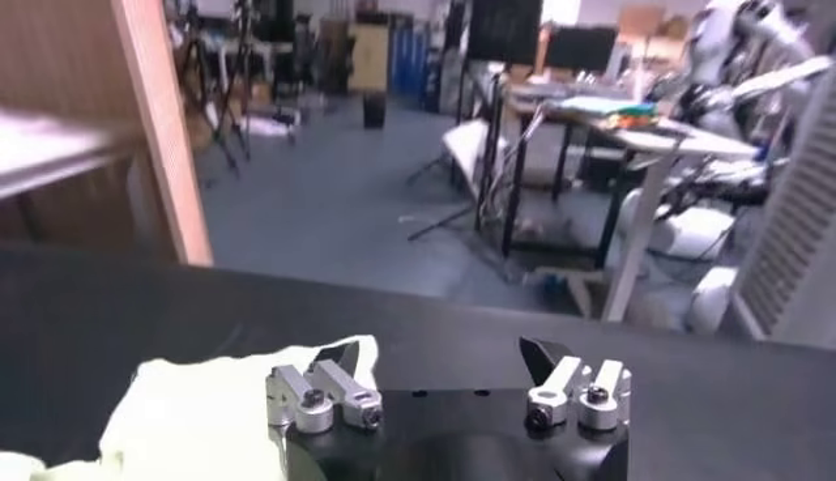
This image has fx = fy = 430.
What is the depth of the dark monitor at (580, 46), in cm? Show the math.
Real size ≈ 31.0 cm
Opposite edges: (579, 71), (582, 28)
Size in the image = sqrt((582 - 579)^2 + (71 - 28)^2) = 43 px
Depth = focal length * real size / size in the image = 430 * 31.0 / 43 = 310.0 cm
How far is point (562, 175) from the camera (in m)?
3.17
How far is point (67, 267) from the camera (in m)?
0.41
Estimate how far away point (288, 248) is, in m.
2.20
